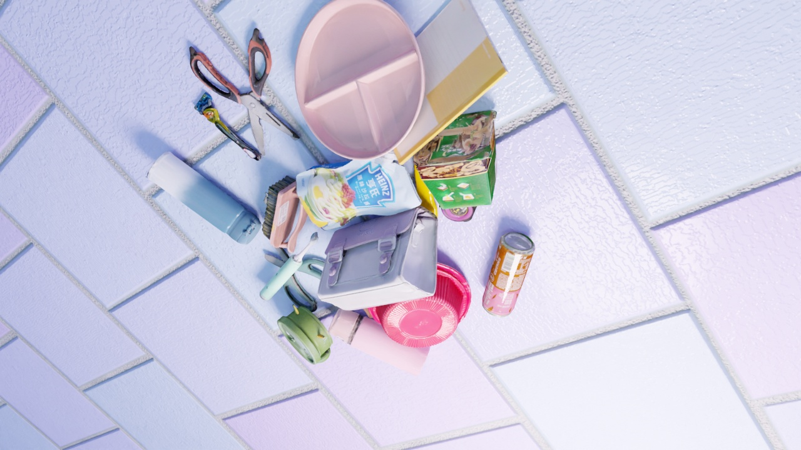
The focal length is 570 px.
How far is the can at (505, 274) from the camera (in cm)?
96.0
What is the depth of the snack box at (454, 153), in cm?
85.1
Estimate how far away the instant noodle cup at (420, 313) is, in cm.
102.3
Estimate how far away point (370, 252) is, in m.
0.903
